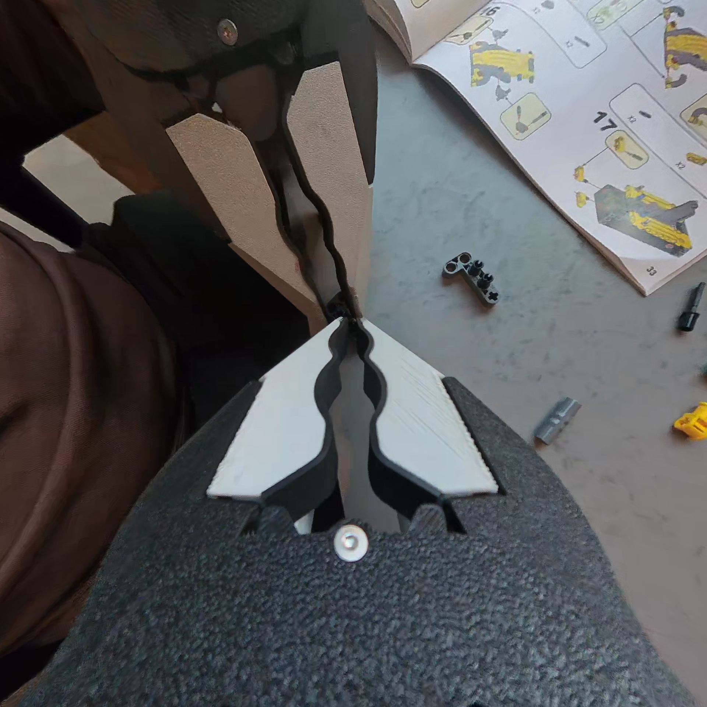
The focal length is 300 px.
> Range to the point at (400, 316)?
161 mm.
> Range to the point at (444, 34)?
175 mm.
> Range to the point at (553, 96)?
156 mm.
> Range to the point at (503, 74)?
159 mm.
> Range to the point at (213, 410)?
272 mm.
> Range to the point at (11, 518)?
173 mm.
